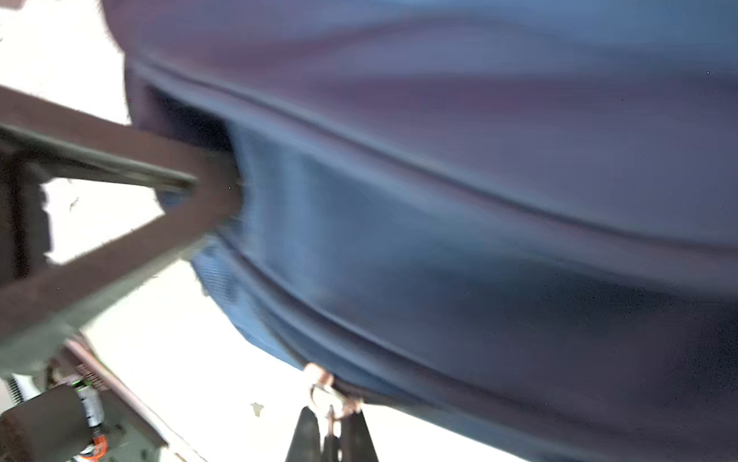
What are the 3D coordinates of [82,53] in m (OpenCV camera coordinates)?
(-0.249, -0.144, 0.299)

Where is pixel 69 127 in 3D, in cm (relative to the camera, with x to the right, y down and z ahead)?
(-7.4, -2.4, 8.5)

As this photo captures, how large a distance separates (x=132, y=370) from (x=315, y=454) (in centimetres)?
33.5

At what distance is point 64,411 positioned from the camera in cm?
31.9

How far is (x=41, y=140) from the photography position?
0.273ft

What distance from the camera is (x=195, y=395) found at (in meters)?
0.303

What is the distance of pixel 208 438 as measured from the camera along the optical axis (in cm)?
30.3

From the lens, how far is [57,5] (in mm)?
305

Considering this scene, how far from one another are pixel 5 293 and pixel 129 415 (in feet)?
1.080

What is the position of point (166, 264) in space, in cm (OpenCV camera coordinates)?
(-5.3, 0.8, 9.4)

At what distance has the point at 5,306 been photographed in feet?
0.227

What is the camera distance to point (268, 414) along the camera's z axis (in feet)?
0.900

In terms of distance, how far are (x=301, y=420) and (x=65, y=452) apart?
36.6cm

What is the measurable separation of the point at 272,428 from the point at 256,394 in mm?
24

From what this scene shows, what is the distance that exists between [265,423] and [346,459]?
0.752ft

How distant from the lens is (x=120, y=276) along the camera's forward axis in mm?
83

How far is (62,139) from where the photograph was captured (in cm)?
8.4
